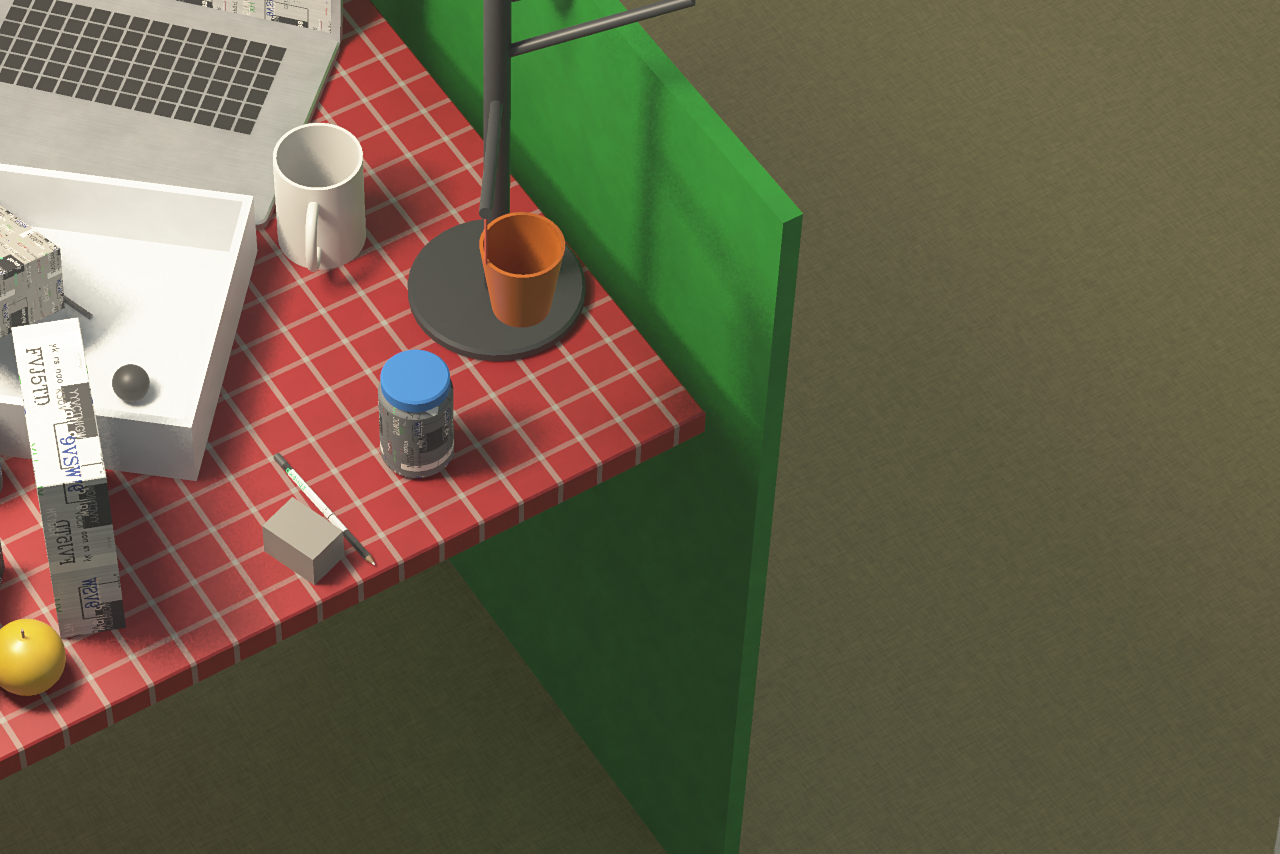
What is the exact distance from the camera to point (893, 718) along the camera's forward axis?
4234 mm

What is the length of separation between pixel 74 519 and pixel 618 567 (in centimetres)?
93.3

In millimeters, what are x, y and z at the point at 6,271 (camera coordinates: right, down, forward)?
(-533, -131, 3221)

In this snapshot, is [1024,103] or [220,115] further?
[1024,103]

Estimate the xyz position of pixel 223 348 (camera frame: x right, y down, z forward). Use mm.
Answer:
(-361, -68, 3316)

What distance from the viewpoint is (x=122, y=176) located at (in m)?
3.46

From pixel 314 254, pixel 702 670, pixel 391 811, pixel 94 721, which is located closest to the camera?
pixel 94 721

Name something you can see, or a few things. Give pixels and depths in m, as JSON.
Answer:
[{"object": "jar", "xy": [416, 414], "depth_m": 3.206}, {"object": "box", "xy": [69, 477], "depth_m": 3.006}]

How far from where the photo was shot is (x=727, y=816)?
390.4 centimetres

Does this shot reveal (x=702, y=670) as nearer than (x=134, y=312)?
No

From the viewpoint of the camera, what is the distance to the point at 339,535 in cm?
319.6

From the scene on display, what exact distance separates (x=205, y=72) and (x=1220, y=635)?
4.681 feet

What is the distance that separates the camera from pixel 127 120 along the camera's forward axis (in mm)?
3500

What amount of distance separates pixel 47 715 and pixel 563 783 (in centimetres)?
113.3

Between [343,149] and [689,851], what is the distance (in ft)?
3.31

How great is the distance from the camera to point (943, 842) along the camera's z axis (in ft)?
13.58

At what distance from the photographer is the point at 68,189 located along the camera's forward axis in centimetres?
338.3

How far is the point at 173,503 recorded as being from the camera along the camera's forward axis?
3254mm
